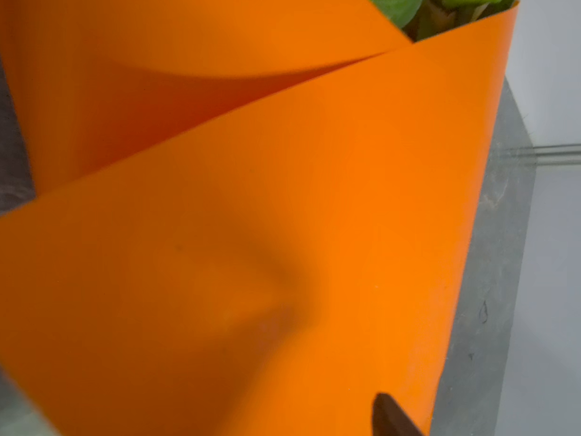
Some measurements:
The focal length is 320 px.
Q1. Work out how far the spot at pixel <442, 169> is from the spot at pixel <248, 79>. I need it in m.
A1. Close to 0.123 m.

Q2. Tell me the distance from the camera to the spot at pixel <464, 364>. I need it in m.
A2. Roughly 0.428 m.

Q3. Give me the range from the camera to the spot at pixel <442, 169>. I need it in m.
A3. Its depth is about 0.172 m.

Q4. From the camera's point of view, is the spot at pixel <463, 412> more than 0.2 m away? (yes/no)
A4. Yes.

Q5. How far back from the lens is the spot at pixel <567, 55>, in m?
A5. 0.442 m or so.

Q6. What's the z-distance of the spot at pixel <248, 79> from the camera, in m?
A6. It's roughly 0.089 m from the lens.

Q7. camera to the spot at pixel <406, 103> distance pls
I need it in m.
A7. Depth: 0.137 m.

